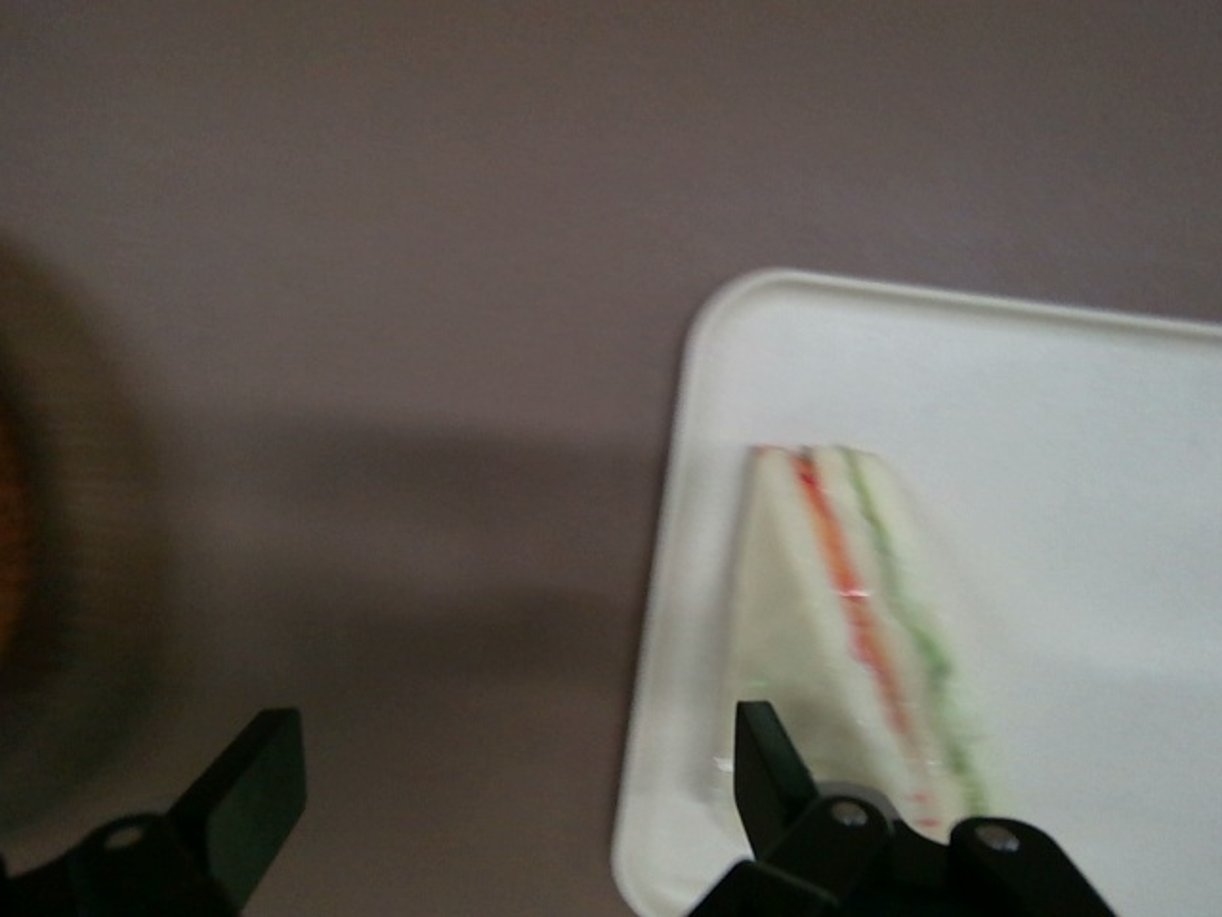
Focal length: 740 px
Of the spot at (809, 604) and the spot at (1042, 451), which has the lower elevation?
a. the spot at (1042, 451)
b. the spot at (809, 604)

a.

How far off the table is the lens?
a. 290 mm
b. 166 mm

a.

